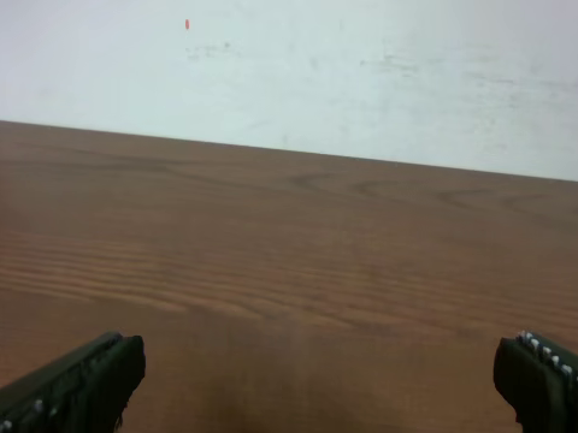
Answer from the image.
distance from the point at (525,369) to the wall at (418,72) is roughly 51.3 centimetres
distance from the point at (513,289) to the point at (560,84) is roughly 33.7 centimetres
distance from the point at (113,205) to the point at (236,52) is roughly 26.1 centimetres
